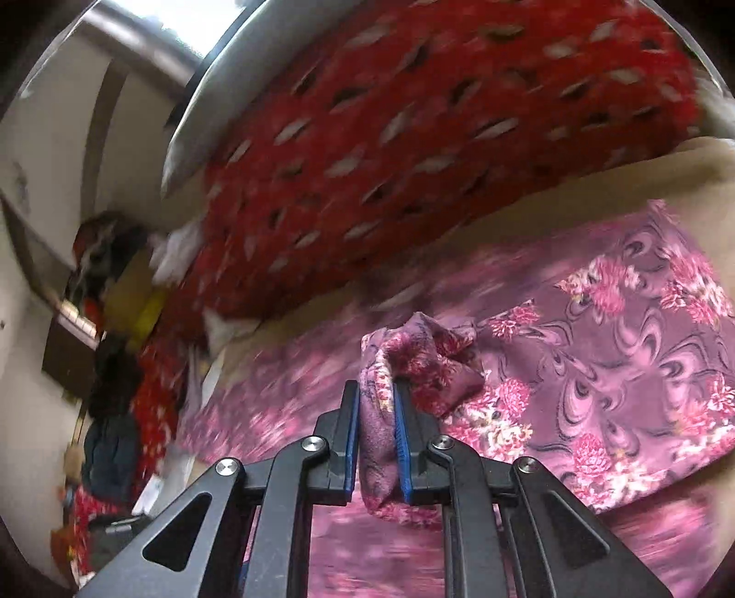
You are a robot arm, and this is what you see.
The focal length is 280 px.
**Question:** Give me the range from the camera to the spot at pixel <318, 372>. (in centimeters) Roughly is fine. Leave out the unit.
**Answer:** 28

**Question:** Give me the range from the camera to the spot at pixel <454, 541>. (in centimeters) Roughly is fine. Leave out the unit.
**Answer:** 4

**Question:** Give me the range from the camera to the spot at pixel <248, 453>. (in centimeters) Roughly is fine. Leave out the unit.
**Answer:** 30

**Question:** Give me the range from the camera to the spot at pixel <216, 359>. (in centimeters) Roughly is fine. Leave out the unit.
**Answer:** 61

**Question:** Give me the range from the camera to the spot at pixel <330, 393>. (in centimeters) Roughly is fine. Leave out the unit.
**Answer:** 25

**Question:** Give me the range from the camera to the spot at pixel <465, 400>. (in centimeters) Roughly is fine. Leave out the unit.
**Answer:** 15

